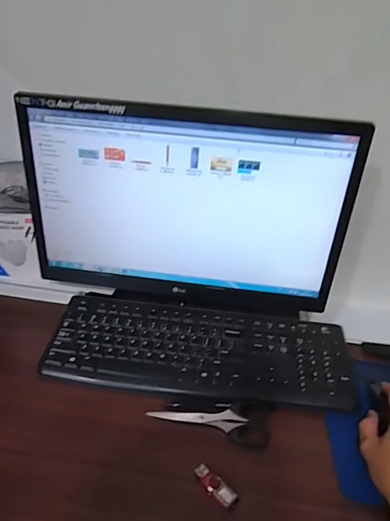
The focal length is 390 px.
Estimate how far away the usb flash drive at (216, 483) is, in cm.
42.8
